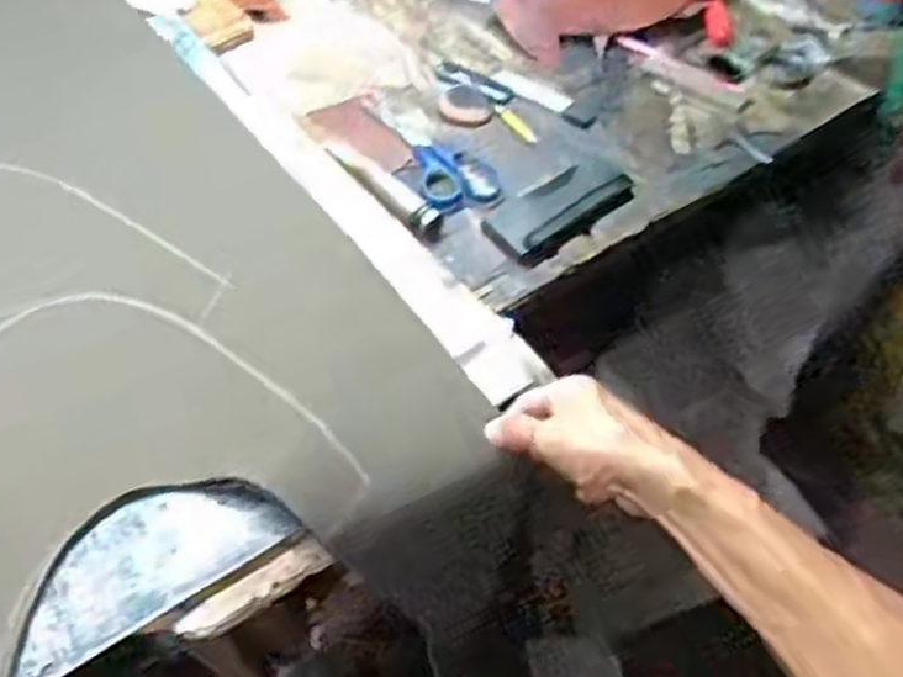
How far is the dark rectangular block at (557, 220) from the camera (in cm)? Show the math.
Opposite edges: (498, 248), (615, 167)
Actual span ≈ 12.8 cm
Span in the image = √((615 − 498)² + (248 − 167)²) = 142 px
Focal length ≈ 930 px
Distance from the camera = focal length × actual span ÷ span in the image = 930 × 12.8 ÷ 142 = 83.8 cm
